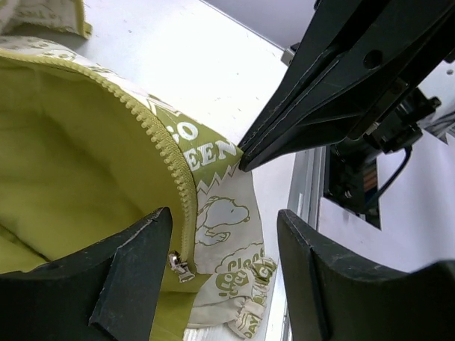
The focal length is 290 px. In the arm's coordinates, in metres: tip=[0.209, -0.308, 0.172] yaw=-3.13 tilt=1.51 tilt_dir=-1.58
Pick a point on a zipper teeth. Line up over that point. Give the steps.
Zipper teeth: pixel (153, 126)
Going straight down, the gripper lands at: (204, 237)
Gap right in the image ≈ -0.045 m
Gap up in the image ≈ 0.019 m
Image right, in the arm's axes = (cos(yaw), sin(yaw)) = (cos(-3.13), sin(-3.13)) = (-1.000, -0.012)
Image up, in the arm's axes = (-sin(yaw), cos(yaw)) = (0.012, -1.000)
Move = gap right · image right + gap up · image up = -0.045 · (-1.000, -0.012) + 0.019 · (0.012, -1.000) = (0.045, -0.018) m
New position = tip + move = (0.209, -0.308) + (0.045, -0.018) = (0.254, -0.326) m
Length of the move = √(0.045² + (-0.018)²) = 0.048 m
Lined up to begin with (within 0.02 m)? 0.048 ≥ 0.02, so no
